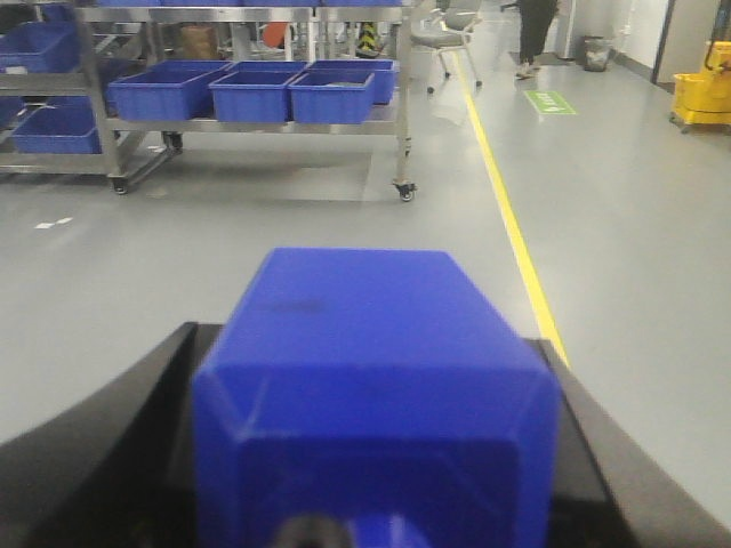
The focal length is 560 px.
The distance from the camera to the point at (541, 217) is 253 centimeters.
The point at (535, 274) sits 210 centimeters from the camera.
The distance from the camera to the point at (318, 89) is 244 centimeters.
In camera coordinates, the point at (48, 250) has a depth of 237 centimeters.
